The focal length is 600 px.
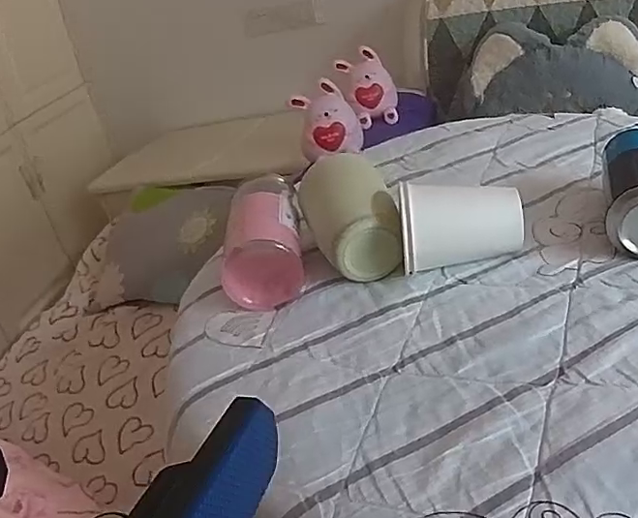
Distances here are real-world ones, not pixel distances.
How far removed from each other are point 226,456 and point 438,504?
0.22 metres

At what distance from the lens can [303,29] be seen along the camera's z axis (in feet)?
5.44

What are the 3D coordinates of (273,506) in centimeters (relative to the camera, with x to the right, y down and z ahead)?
(-3.3, 14.6, 33.8)

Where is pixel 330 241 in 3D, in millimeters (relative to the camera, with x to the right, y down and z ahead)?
(9, -14, 470)

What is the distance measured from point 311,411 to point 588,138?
0.43 m

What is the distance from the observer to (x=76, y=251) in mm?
2202

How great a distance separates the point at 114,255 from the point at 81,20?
1065 mm

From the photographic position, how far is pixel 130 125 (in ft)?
7.21

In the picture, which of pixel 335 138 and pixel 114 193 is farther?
pixel 114 193

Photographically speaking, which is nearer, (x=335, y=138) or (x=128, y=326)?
(x=335, y=138)

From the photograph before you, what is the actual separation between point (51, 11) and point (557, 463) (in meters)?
2.32

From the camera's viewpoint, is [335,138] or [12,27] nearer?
[335,138]

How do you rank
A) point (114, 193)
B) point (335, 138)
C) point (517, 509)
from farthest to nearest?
point (114, 193) > point (335, 138) > point (517, 509)

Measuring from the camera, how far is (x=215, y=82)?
191.1cm

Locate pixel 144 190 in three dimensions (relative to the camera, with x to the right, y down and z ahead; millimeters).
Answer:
(-510, -192, 1677)

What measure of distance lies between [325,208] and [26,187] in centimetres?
186.3

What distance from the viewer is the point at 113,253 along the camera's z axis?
1540 millimetres

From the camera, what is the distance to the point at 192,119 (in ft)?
6.71

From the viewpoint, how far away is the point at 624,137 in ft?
1.46

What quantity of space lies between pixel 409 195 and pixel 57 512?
665 millimetres

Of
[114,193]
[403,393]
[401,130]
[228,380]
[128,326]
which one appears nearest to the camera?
[403,393]

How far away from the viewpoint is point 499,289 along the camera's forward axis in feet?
1.40

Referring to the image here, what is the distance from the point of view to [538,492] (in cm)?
27.5
